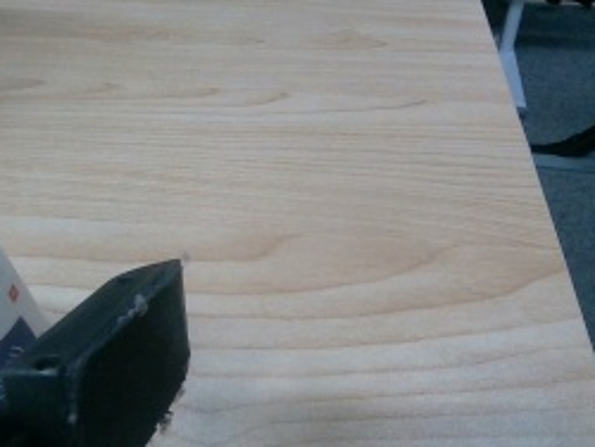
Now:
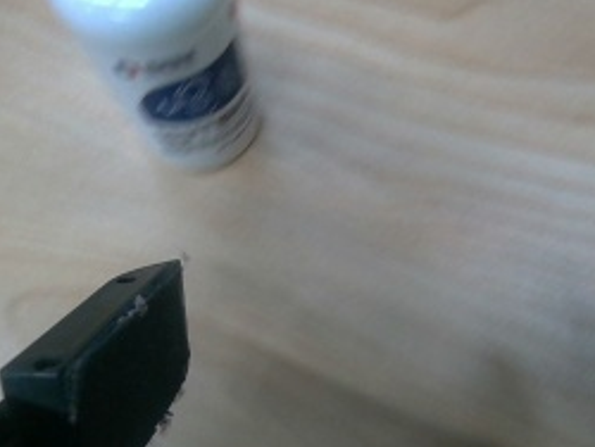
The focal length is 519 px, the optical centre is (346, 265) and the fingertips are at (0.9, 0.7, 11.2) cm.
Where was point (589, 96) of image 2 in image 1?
[392, 288]
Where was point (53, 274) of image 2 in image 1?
out of view
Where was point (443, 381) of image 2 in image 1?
out of view
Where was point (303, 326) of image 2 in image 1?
out of view
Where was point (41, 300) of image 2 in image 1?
out of view
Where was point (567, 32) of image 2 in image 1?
[360, 243]
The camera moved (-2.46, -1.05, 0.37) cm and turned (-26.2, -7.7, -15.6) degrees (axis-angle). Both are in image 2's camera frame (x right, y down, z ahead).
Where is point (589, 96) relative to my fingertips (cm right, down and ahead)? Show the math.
In image 1: (392, 288)
Lens distortion: small
With the camera's turn undone = (392, 288) rotated by (26.2, 7.7, 15.6) degrees = (497, 62)
Shift in x = 497 - 589 = -92 px
Pixels from centre = 497 - 346 = 151 px
Depth = (focal length * move right - pixels from centre * move ahead) / shift = (519 * (-2.46) - 151 * 0.37) / (-92) = (-1276.74 - 55.87) / (-92) = -1332.61 / (-92) = 14.5 cm
Right of the camera = (x - centre x) * depth / focal length = (589 - 346) * 14.5 / 519 = 6.8 cm
Down from the camera = (y - centre y) * depth / focal length = (96 - 265) * 14.5 / 519 = -4.7 cm
Offset = (right, down, depth) - fingertips = (6.8, -4.7, 14.5) - (0.9, 0.7, 11.2) = (5.9, -5.4, 3.3) cm
Is that point where the fingertips would close? no
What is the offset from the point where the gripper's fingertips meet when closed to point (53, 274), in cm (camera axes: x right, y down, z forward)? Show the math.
In image 1: out of view, so can't triangulate
Depth: about 12.0 cm
Right of the camera = (x - centre x) * depth / focal length = (53 - 346) * 12.0 / 519 = -6.8 cm
Down from the camera = (y - centre y) * depth / focal length = (274 - 265) * 12.0 / 519 = 0.2 cm
Offset = (right, down, depth) - fingertips = (-6.8, 0.2, 12.0) - (0.9, 0.7, 11.2) = (-7.7, -0.5, 0.8) cm
Is that point where the fingertips would close? no
